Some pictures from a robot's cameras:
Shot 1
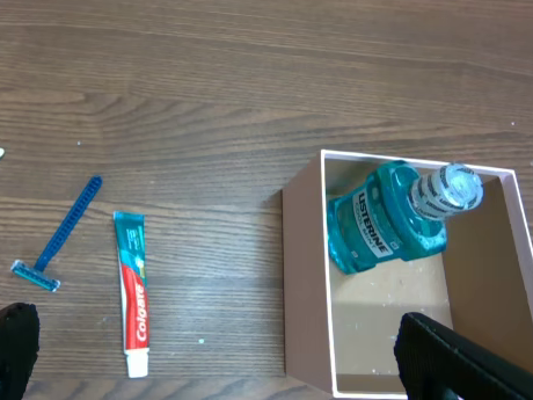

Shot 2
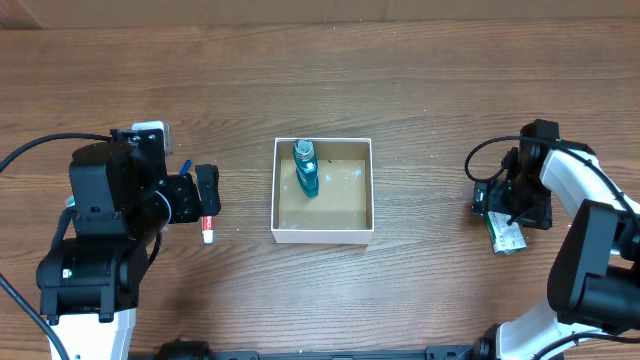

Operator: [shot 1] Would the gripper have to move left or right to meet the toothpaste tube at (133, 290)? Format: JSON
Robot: {"value": "left"}
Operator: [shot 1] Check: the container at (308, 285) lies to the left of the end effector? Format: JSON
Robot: {"value": false}
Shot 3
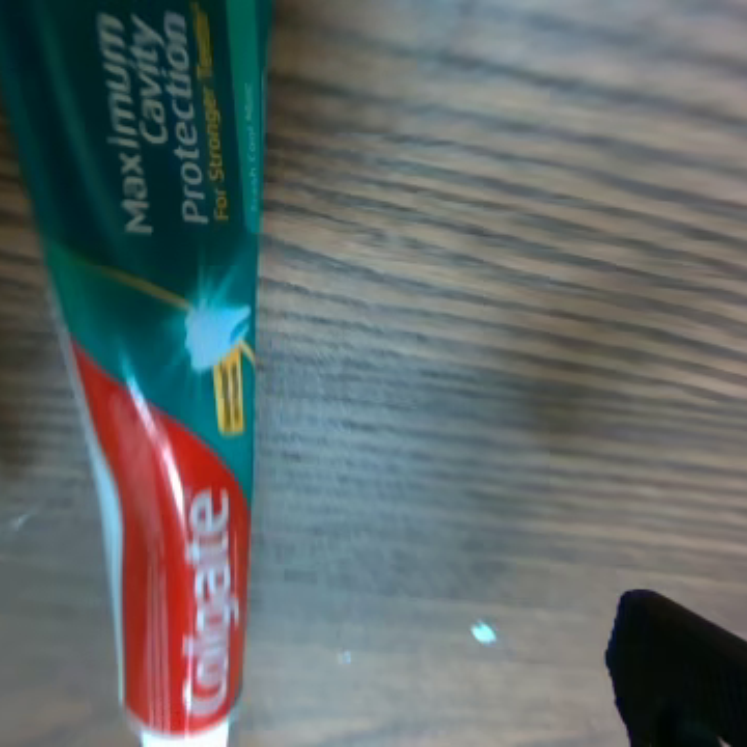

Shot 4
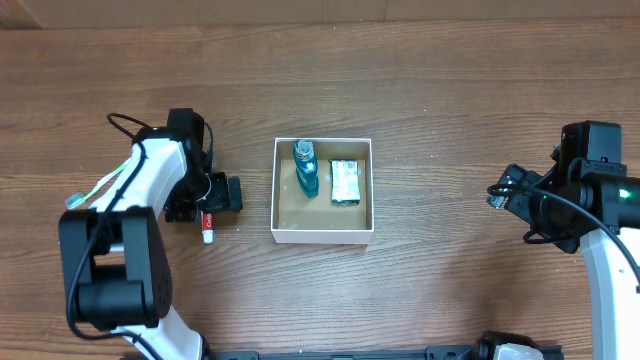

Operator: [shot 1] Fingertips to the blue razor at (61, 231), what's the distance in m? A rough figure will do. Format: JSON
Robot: {"value_m": 0.30}
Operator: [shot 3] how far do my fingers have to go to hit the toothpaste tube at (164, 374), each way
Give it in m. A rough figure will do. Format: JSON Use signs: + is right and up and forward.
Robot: {"right_m": -0.01, "up_m": 0.04, "forward_m": 0.00}
